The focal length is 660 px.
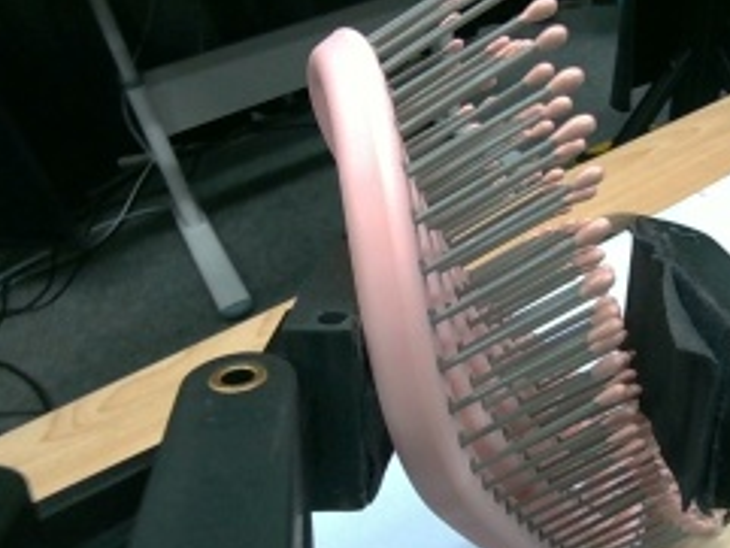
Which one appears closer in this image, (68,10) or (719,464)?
(719,464)

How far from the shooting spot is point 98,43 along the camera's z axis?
58.23 inches

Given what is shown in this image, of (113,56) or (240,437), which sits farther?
(113,56)

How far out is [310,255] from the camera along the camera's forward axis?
152.6cm

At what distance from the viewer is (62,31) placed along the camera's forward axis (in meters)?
1.44

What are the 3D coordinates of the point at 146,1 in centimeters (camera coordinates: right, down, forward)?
(-44.0, -56.2, 146.7)

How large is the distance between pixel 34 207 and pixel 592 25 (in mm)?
1749

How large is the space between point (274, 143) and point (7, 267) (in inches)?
28.95

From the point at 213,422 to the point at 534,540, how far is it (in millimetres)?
51

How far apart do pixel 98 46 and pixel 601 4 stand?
1659 millimetres

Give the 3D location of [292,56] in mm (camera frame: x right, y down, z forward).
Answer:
(-161, -507, 1598)

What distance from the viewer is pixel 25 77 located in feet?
4.74

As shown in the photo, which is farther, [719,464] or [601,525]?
[601,525]

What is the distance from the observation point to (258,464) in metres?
0.06

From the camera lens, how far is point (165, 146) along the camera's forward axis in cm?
152.2

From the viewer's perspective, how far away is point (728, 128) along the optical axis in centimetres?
48.5

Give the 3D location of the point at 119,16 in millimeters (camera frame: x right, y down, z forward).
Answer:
(-487, -521, 1448)

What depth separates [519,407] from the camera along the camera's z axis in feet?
0.29

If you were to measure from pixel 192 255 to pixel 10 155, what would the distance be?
393 millimetres

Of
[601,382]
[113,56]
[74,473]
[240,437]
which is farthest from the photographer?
[113,56]

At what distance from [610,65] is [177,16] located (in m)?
1.22

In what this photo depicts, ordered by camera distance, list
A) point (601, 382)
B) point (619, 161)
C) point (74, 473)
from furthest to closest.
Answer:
point (619, 161)
point (74, 473)
point (601, 382)

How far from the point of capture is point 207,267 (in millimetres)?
1534
